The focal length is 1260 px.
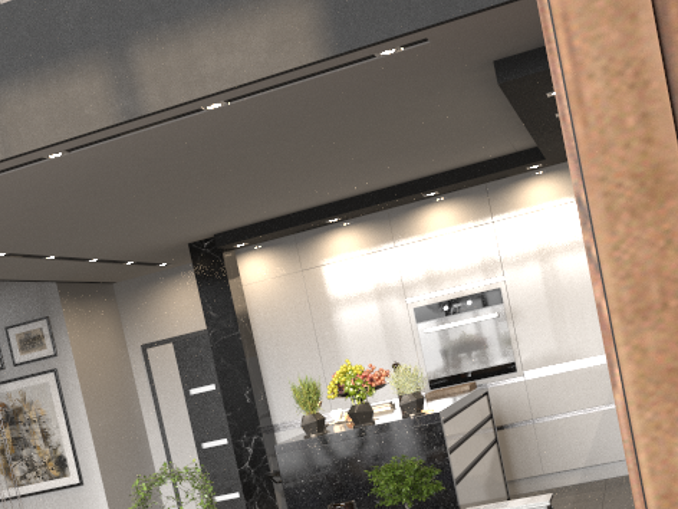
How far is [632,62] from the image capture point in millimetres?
615

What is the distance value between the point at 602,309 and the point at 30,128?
473 cm

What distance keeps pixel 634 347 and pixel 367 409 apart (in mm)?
6139

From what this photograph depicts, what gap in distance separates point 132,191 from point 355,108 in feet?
4.68

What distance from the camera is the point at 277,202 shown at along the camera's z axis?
28.6 feet

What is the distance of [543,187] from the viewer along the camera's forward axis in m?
9.56

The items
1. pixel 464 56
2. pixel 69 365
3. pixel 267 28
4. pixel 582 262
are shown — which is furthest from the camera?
pixel 69 365

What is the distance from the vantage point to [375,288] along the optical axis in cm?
980

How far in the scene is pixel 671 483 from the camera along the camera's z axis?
1.97 ft

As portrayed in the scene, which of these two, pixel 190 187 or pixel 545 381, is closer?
pixel 190 187

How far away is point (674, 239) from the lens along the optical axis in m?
0.61

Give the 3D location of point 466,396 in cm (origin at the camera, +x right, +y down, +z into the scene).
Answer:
(76, 84, 757)

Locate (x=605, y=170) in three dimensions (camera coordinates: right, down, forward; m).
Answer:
(0.12, -0.04, 0.62)

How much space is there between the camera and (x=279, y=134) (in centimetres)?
634

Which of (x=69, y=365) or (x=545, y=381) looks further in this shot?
(x=69, y=365)

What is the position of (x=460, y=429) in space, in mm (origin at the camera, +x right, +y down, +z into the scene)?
(686, 976, 7131)

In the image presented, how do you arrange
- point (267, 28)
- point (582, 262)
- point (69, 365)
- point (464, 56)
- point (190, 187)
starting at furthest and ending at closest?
point (69, 365), point (582, 262), point (190, 187), point (464, 56), point (267, 28)

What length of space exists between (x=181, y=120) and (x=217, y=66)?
41cm

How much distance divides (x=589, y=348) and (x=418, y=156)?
223 cm

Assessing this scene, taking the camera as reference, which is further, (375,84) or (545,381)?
(545,381)

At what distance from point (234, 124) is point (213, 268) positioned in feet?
13.1

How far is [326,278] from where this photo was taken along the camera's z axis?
9.89 meters

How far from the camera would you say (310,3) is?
5074 millimetres
